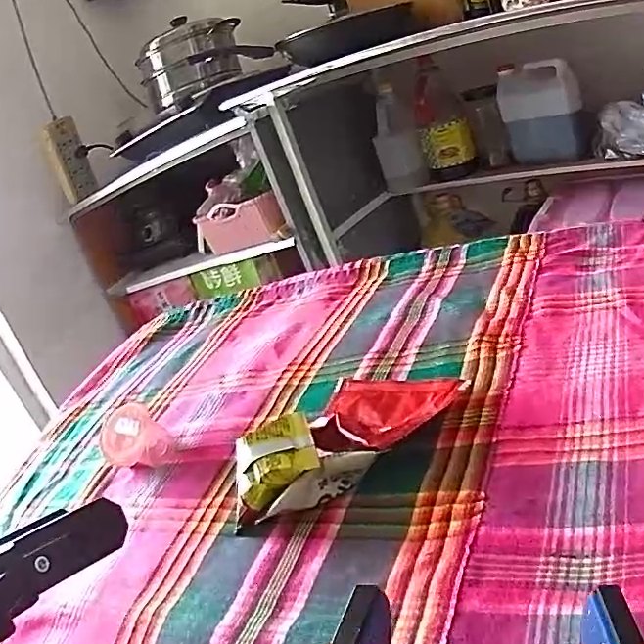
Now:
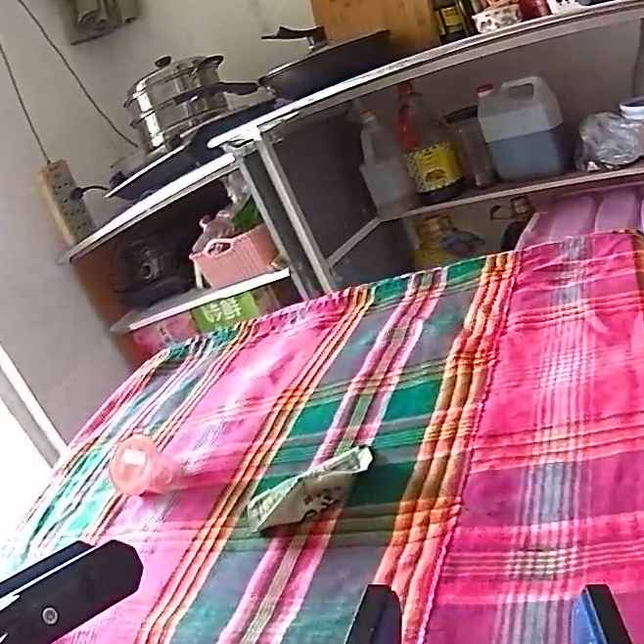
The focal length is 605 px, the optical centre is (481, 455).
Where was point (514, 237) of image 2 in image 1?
[526, 220]
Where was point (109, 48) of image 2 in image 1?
[123, 6]
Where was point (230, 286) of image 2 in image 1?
[232, 252]
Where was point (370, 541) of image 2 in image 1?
[384, 535]
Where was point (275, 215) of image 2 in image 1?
[283, 183]
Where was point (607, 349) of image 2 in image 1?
[641, 343]
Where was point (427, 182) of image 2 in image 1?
[440, 159]
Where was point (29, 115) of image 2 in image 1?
[38, 70]
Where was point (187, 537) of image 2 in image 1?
[181, 517]
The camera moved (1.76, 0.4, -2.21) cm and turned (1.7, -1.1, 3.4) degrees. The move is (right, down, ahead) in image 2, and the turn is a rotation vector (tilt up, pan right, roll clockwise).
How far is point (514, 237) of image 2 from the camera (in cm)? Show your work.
In image 1: (526, 220)
Lens distortion: too large to triangulate
Depth ≈ 129.3 cm
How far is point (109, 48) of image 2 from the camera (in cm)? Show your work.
In image 1: (123, 6)
Lens distortion: too large to triangulate
Depth ≈ 120.8 cm
